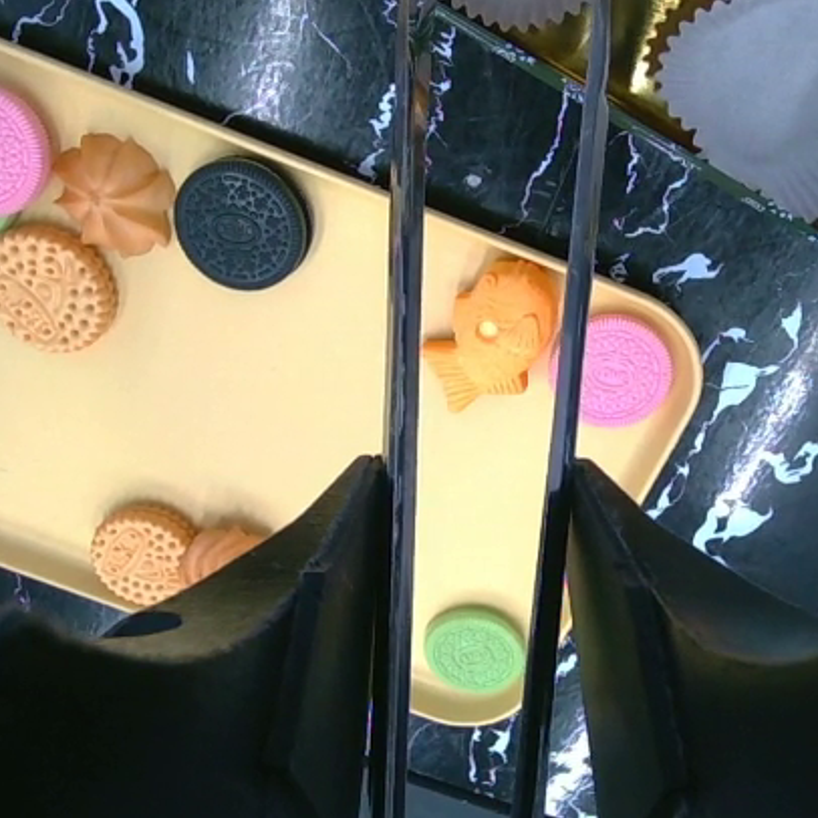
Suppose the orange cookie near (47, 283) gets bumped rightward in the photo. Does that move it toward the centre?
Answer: yes
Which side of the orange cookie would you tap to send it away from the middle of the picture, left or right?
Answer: right
